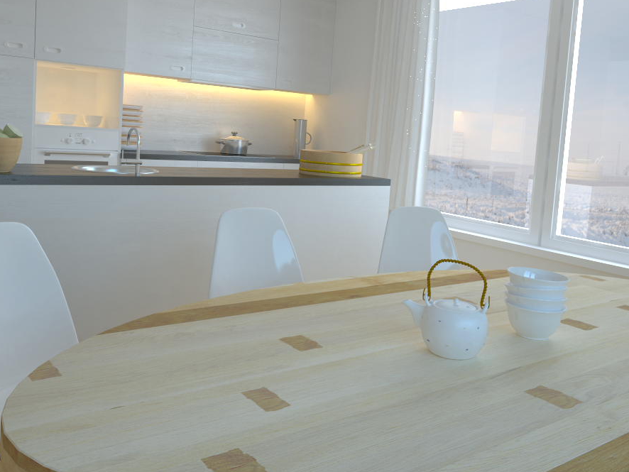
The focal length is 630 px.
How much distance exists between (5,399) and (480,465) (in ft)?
4.11

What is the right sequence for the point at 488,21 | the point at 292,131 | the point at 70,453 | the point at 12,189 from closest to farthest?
the point at 70,453 < the point at 12,189 < the point at 488,21 < the point at 292,131

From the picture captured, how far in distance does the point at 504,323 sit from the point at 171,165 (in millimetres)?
3568

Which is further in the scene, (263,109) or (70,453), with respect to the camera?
(263,109)

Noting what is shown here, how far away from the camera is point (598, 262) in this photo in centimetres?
371

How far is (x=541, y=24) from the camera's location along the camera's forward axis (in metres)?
4.06

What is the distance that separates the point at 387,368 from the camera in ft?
4.32

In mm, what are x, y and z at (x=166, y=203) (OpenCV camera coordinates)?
(-678, -151, 2897)

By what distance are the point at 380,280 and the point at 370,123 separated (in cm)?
337

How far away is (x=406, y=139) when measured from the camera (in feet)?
16.0

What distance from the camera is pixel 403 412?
3.67 feet

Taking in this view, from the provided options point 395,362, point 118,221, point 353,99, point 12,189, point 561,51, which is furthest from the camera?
point 353,99

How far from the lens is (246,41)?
5.19 metres

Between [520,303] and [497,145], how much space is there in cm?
308

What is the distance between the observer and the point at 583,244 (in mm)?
3917

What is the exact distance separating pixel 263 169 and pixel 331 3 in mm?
2596

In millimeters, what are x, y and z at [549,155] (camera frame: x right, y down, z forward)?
(1540, -528, 4039)

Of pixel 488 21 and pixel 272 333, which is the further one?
pixel 488 21

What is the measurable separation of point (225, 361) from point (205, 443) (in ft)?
1.09

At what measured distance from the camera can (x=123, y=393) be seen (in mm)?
1128

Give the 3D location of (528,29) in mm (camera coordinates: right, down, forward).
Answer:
(1458, -1404, 4141)

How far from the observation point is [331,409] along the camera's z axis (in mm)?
1110

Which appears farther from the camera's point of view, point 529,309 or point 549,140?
point 549,140
